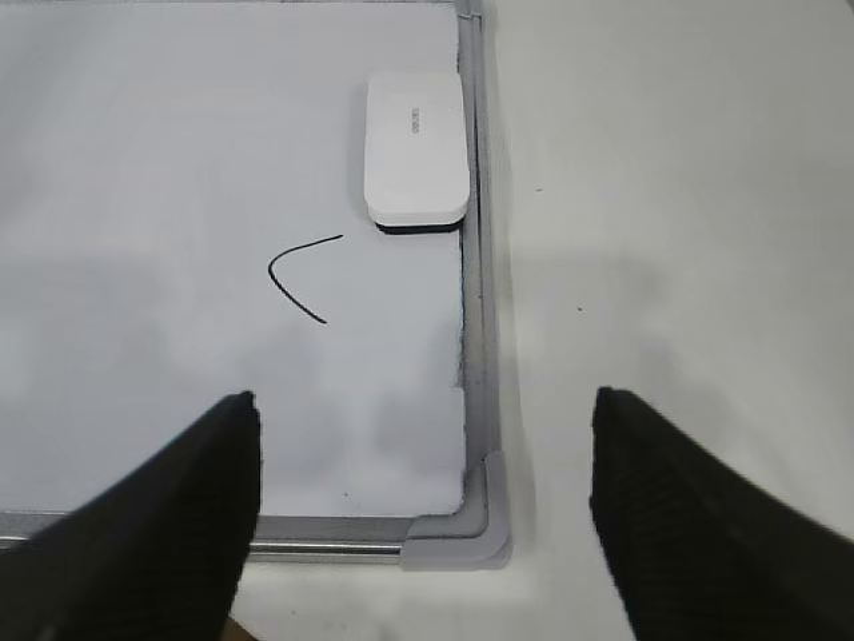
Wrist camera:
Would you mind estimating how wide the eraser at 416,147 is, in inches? 2.4 inches
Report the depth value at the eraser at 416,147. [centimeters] 39.1 centimeters
